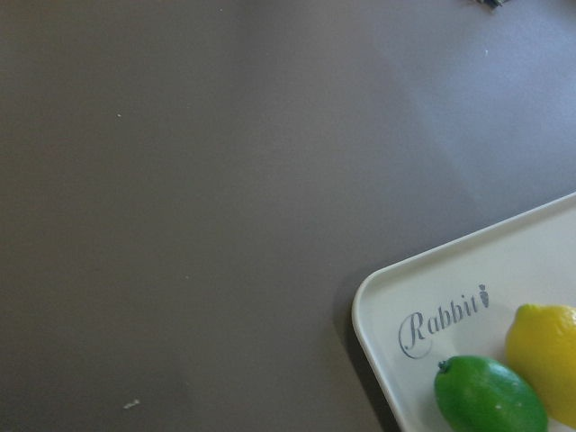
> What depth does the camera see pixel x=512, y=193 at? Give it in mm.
Roughly 363 mm.
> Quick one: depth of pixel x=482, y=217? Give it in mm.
345 mm, roughly.
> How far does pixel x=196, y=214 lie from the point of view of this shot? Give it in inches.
11.3 in or so.
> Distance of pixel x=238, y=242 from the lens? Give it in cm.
Around 28.6 cm.
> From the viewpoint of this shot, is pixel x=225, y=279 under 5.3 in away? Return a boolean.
false
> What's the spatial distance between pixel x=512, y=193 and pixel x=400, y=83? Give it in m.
I'd say 0.139 m.
